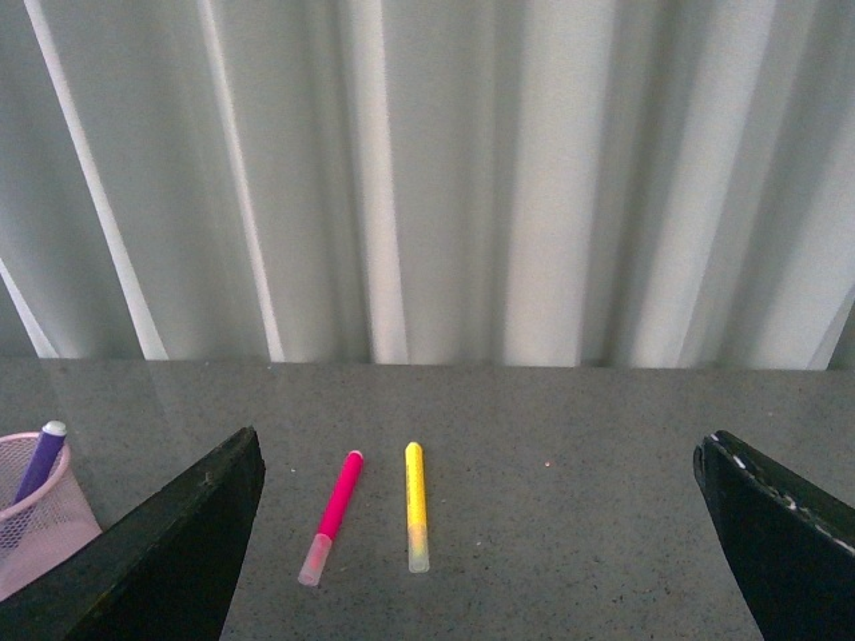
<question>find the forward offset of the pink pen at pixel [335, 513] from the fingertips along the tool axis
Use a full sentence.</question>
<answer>In the pointing direction, the distance still to close between the jaws and the pink pen at pixel [335, 513] is 229 mm.</answer>
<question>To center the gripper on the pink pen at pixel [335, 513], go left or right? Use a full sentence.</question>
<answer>To bring the tool in line with the pink pen at pixel [335, 513], nudge it left.</answer>
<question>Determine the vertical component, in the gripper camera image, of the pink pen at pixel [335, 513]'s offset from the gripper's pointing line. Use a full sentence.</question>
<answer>In the tool frame, the up-or-down offset from the tool line to the pink pen at pixel [335, 513] is 287 mm down.</answer>
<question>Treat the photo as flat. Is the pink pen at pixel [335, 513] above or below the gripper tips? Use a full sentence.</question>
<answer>The pink pen at pixel [335, 513] appears below the gripper tips in the photo.</answer>
